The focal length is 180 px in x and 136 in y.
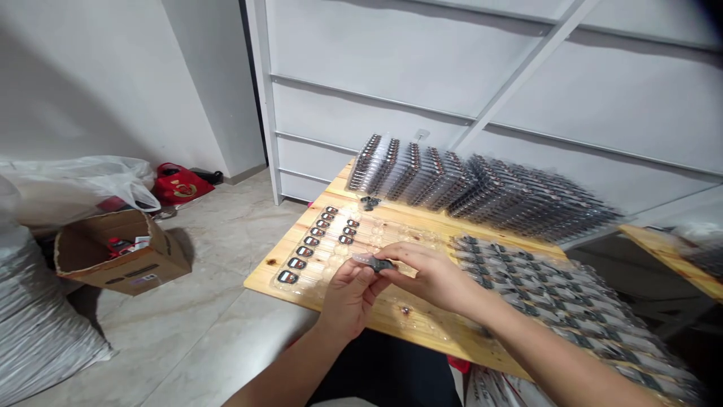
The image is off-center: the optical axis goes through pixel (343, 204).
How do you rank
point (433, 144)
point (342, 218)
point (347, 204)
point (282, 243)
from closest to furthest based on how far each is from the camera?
1. point (282, 243)
2. point (342, 218)
3. point (347, 204)
4. point (433, 144)

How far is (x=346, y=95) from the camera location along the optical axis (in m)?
0.803

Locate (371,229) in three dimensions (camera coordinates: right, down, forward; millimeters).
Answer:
(74, 90, 483)

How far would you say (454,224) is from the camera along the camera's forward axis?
0.579 meters

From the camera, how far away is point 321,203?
0.530m

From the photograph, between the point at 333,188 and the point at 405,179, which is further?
the point at 333,188

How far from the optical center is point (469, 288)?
183mm

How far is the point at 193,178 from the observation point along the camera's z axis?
1.316 m

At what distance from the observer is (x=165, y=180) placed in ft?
3.942

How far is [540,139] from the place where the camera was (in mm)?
671

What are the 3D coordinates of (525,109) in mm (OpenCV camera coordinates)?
(765, -524, 761)

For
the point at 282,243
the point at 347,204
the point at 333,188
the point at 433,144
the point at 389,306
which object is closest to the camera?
the point at 389,306

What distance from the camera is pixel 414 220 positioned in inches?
21.82

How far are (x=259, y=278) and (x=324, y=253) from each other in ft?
0.446

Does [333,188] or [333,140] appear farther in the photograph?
[333,140]

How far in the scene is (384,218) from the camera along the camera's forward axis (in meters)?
0.528

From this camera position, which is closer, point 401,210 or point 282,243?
point 282,243

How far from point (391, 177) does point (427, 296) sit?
16.77 inches

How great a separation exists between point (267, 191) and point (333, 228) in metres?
1.493

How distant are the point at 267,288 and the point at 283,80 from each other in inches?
39.93

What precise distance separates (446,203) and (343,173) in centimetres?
38.6

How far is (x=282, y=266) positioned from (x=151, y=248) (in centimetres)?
73.3

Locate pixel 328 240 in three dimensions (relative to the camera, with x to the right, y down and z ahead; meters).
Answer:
(-0.036, 0.114, 0.420)
